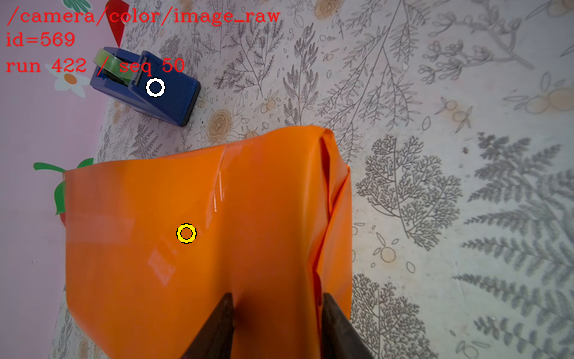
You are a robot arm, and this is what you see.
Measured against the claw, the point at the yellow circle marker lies left.
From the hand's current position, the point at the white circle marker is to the left.
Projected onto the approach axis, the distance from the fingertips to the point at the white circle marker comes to 20 centimeters.
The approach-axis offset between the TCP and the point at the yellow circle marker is 3 centimeters.
